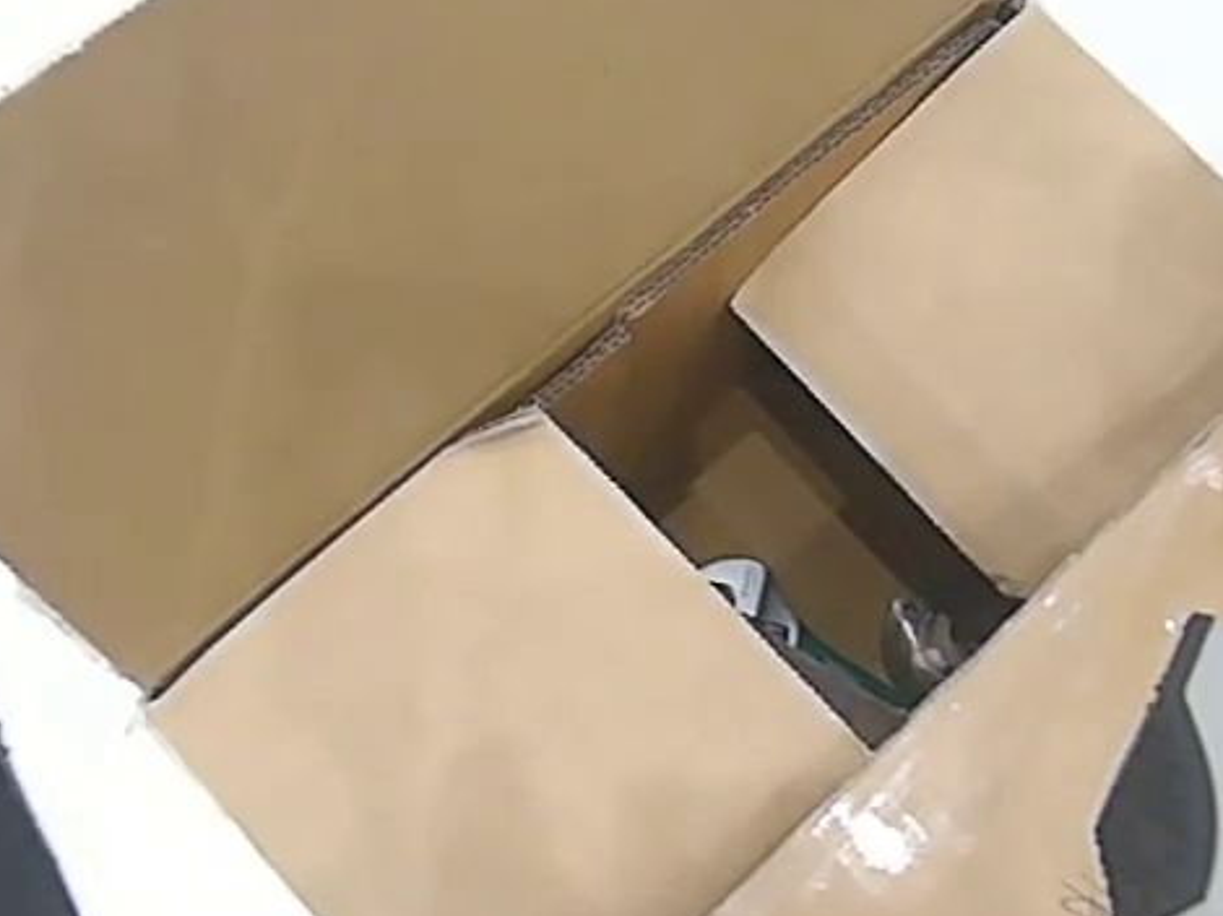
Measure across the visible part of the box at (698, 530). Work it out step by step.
Actual span ~ 30.8 cm
Edge pixels: (263, 849), (1200, 165)
Apparent span = sqrt((1200 - 263)**2 + (849 - 165)**2) = 1160 px
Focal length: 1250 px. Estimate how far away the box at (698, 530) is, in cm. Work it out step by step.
Depth = focal length * actual span / apparent span = 1250 * 30.8 / 1160 = 33.2 cm
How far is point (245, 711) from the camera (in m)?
0.293
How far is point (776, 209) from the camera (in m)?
0.342
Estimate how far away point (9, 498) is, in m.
0.260
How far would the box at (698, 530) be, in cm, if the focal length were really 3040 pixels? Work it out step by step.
Depth = focal length * actual span / apparent span = 3040 * 30.8 / 1160 = 80.7 cm
